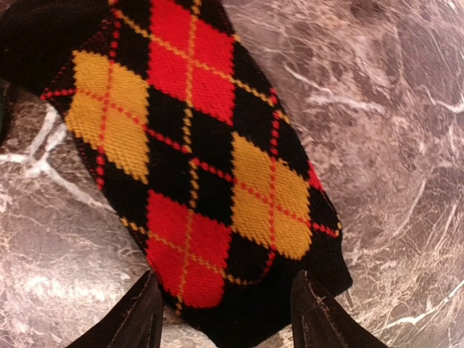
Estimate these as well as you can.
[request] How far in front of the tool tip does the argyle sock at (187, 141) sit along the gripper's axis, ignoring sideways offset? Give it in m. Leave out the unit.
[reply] 0.02
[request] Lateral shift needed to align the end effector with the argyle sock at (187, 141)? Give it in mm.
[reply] 14 to the left
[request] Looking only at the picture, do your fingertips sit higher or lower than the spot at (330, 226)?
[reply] lower
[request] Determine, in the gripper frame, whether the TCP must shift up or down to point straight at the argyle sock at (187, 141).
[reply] up
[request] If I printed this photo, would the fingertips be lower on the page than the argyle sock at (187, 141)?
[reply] yes
